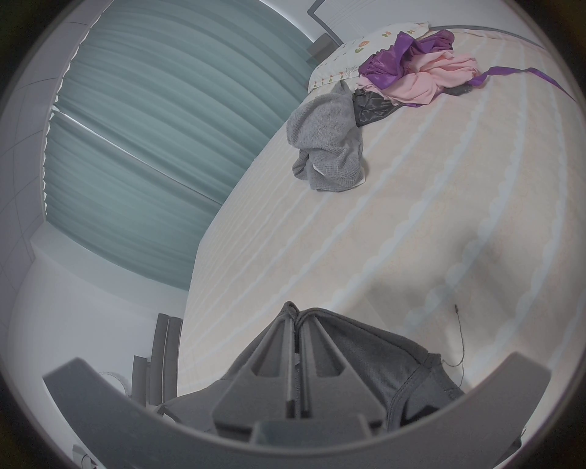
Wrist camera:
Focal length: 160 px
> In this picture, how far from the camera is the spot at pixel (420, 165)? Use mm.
I'd estimate 169 mm.
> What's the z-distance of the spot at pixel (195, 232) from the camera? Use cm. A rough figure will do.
159 cm from the camera.
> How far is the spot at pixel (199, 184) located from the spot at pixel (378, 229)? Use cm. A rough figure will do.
156 cm or so.
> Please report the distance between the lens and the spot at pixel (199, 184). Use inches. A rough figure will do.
Somewhere near 51 in.
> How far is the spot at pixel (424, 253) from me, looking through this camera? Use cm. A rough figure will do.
Depth: 13 cm.
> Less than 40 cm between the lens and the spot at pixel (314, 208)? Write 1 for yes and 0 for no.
1
